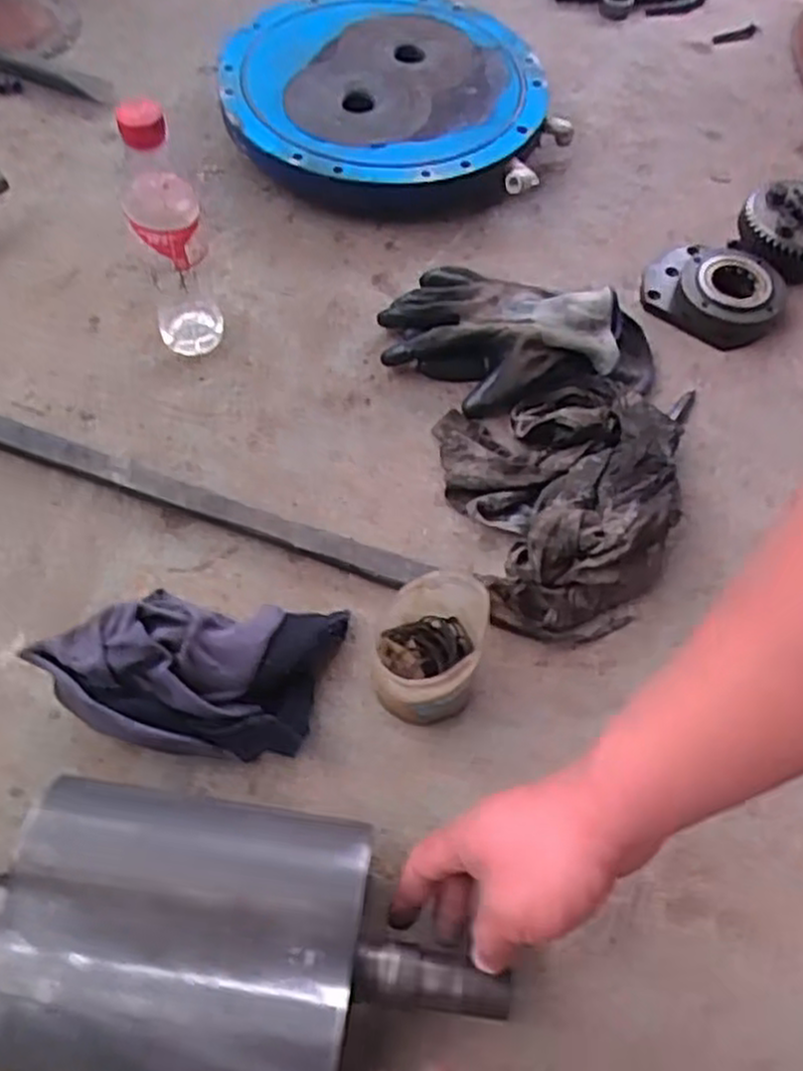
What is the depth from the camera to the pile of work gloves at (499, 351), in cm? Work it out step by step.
Opposite edges: (377, 322), (652, 358)
Physical size parallel to the image plane ≈ 25.8 cm
Size in the image = √((652 - 377)² + (358 - 322)²) = 277 px
Focal length ≈ 790 px
Distance = focal length · physical size / size in the image = 790 · 25.8 / 277 = 73.6 cm
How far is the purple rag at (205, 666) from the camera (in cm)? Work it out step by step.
Opposite edges: (19, 655), (316, 689)
Physical size parallel to the image plane ≈ 21.0 cm
Size in the image = √((316 - 19)² + (689 - 655)²) = 299 px
Distance = focal length · physical size / size in the image = 790 · 21.0 / 299 = 55.5 cm
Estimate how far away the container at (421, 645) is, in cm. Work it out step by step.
Opposite edges: (434, 570), (434, 723)
Physical size parallel to the image plane ≈ 10.7 cm
Size in the image = 723 - 570 = 153 px
Distance = focal length · physical size / size in the image = 790 · 10.7 / 153 = 55.2 cm
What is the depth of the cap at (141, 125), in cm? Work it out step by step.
Opposite edges: (141, 99), (141, 151)
Physical size parallel to the image plane ≈ 3.8 cm
Size in the image = 151 - 99 = 52 px
Distance = focal length · physical size / size in the image = 790 · 3.8 / 52 = 57.7 cm
